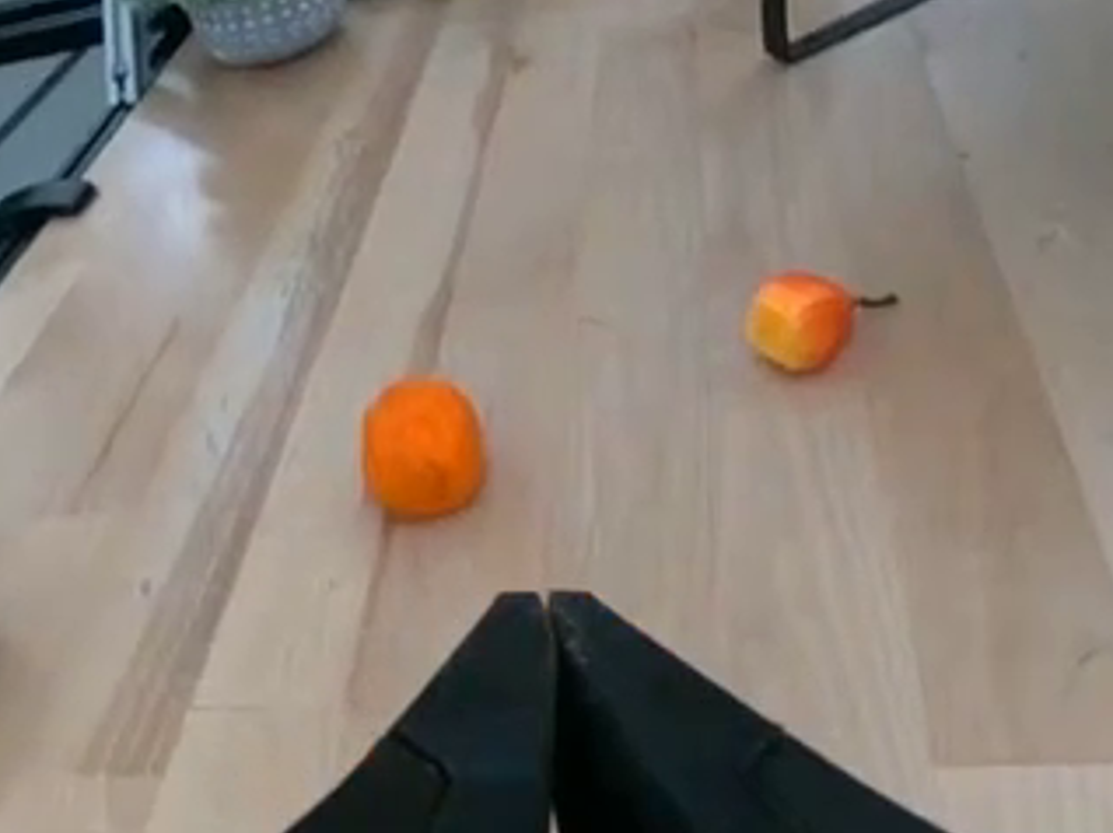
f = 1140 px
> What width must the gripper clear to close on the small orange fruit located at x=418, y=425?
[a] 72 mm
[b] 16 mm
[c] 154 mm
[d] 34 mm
d
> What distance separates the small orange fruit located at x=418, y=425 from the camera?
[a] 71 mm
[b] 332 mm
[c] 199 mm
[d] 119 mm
b
